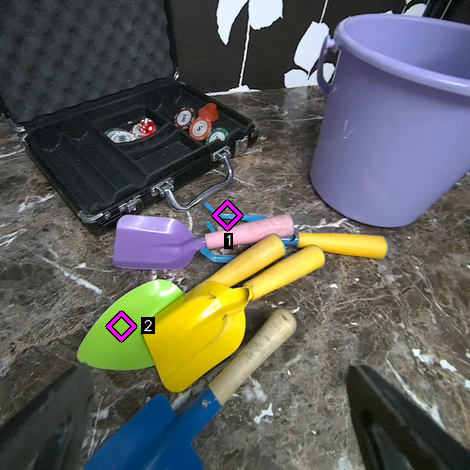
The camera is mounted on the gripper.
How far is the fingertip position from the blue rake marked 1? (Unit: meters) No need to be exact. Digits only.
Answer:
0.25
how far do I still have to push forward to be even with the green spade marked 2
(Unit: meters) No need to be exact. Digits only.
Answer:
0.11
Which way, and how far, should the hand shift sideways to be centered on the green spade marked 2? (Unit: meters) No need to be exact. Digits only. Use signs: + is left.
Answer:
+0.09
